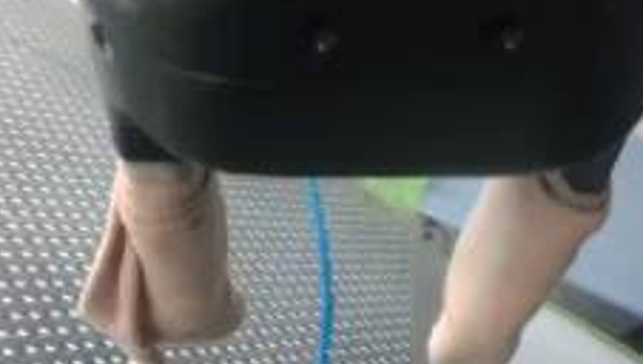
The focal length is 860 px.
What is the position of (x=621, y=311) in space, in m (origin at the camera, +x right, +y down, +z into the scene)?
(0.353, 0.153, 1.023)

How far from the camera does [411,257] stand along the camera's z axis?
908 mm

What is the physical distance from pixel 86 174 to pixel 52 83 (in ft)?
0.433

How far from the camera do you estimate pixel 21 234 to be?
2.008 ft

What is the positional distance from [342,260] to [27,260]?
0.324m

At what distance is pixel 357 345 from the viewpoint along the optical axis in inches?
28.54

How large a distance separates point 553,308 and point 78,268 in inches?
23.56

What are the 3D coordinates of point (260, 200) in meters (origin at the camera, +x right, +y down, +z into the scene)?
(-0.059, 0.018, 0.835)

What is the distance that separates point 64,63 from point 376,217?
35.7cm

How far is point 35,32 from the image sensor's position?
0.856m

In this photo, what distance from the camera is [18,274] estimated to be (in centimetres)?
57.9

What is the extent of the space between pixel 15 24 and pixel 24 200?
0.894 feet

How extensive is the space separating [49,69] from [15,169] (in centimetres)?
17.5

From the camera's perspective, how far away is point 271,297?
0.715m

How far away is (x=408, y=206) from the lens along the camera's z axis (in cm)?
100.3

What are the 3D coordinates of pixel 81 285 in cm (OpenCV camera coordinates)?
(-17.0, 7.3, 60.3)

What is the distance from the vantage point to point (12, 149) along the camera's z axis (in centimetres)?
68.8

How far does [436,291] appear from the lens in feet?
2.880

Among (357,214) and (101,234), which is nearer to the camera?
(101,234)
